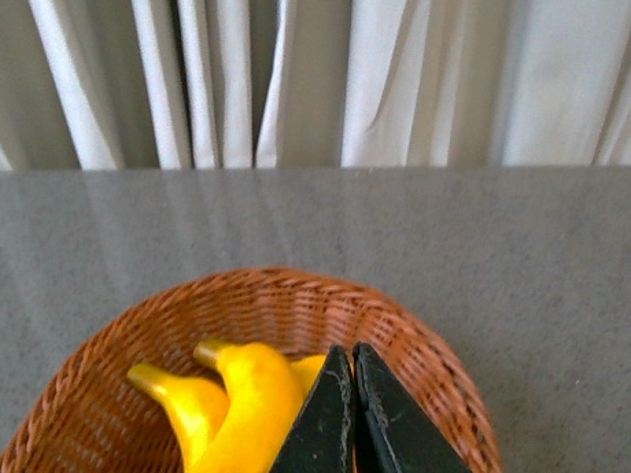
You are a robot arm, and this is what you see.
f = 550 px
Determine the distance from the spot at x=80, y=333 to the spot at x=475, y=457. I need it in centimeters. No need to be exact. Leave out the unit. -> 30
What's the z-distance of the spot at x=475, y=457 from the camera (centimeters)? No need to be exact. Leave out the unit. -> 26
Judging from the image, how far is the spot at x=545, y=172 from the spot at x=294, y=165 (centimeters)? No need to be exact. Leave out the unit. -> 28
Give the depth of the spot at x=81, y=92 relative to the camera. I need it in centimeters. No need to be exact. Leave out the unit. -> 58
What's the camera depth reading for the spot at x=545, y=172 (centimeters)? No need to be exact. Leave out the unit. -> 62
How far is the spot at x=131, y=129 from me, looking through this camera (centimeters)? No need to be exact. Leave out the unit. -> 64
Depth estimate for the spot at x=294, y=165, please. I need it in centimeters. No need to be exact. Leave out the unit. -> 64
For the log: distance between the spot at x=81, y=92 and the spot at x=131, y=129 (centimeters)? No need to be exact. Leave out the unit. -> 7
